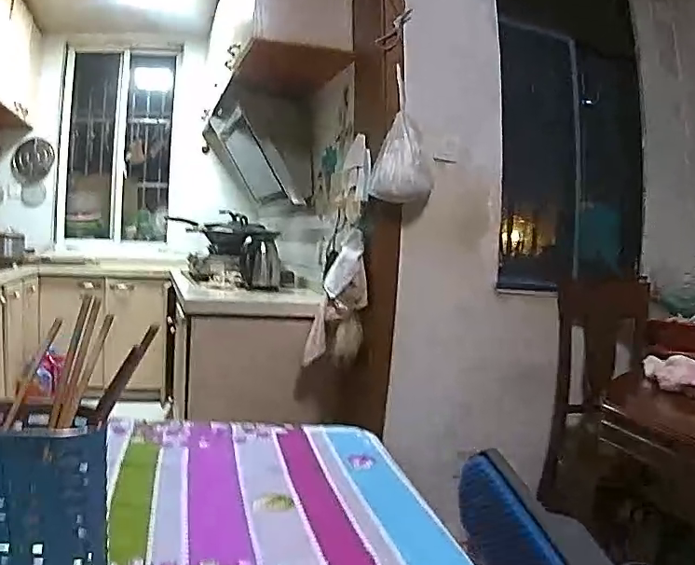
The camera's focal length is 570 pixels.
Query: Which has the lower depth value, the spot at pixel column 29, row 320 or the spot at pixel column 392, row 183? Use a full sentence.
Result: In the comparison between the spot at pixel column 29, row 320 and the spot at pixel column 392, row 183, the closer to the camera is the spot at pixel column 392, row 183.
Query: How much distance lies between the spot at pixel column 77, row 513 and the spot at pixel column 254, row 31, point to point? Use a full sentence.
Result: Measured point to point, the spot at pixel column 77, row 513 and the spot at pixel column 254, row 31 are 5.7 ft apart.
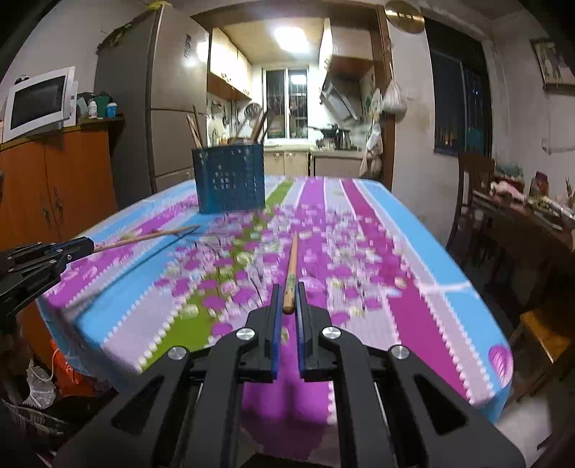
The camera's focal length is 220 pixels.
Query: Which has the lower depth value, the spot at pixel column 233, row 286 or the spot at pixel column 440, row 167? Use a full sentence.
Result: In the comparison between the spot at pixel column 233, row 286 and the spot at pixel column 440, row 167, the closer to the camera is the spot at pixel column 233, row 286.
Query: How much distance lies between the spot at pixel column 413, row 254 and the spot at pixel column 417, row 93, point to point? Use a full sentence.
Result: Measured point to point, the spot at pixel column 413, row 254 and the spot at pixel column 417, row 93 are 5.2 ft apart.
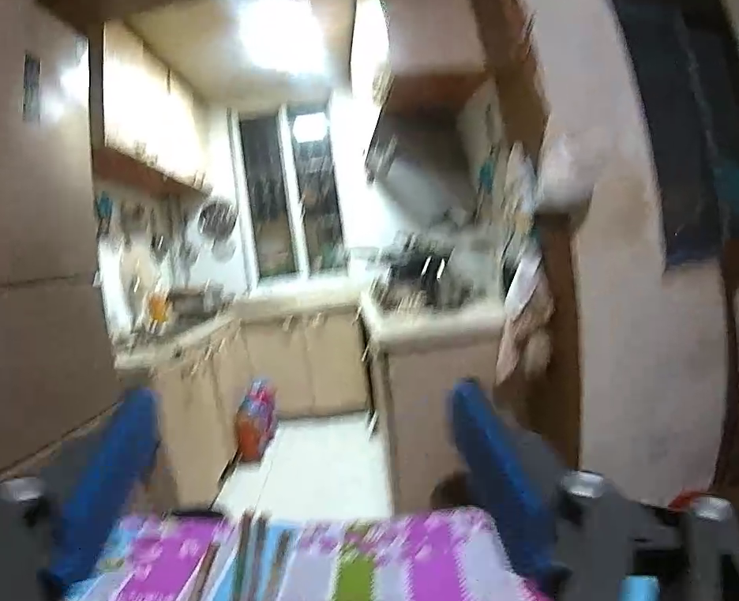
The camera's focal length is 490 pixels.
Query: Which has the lower depth value, the spot at pixel column 235, row 315 or the spot at pixel column 691, row 435? Use a full sentence.
Result: In the comparison between the spot at pixel column 235, row 315 and the spot at pixel column 691, row 435, the closer to the camera is the spot at pixel column 691, row 435.
Query: How much distance lies between the spot at pixel column 691, row 435 and the spot at pixel column 251, row 31, point to point? Use a full sentence.
Result: Measured point to point, the spot at pixel column 691, row 435 and the spot at pixel column 251, row 31 are 9.1 ft apart.
